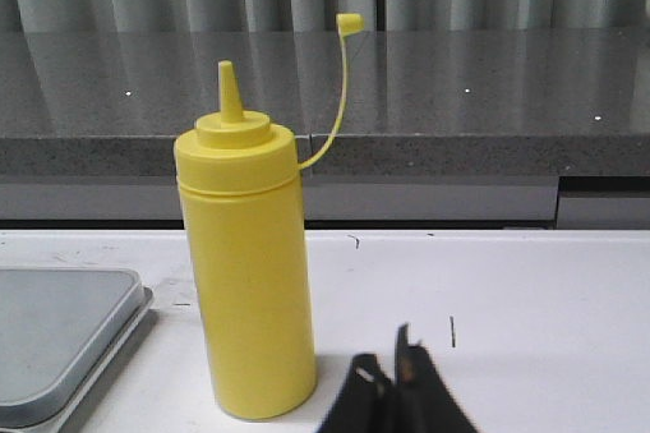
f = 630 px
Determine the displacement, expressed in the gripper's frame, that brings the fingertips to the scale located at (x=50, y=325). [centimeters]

21.4 left; 12.8 down; 25.4 forward

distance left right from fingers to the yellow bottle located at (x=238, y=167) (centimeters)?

7.3 left

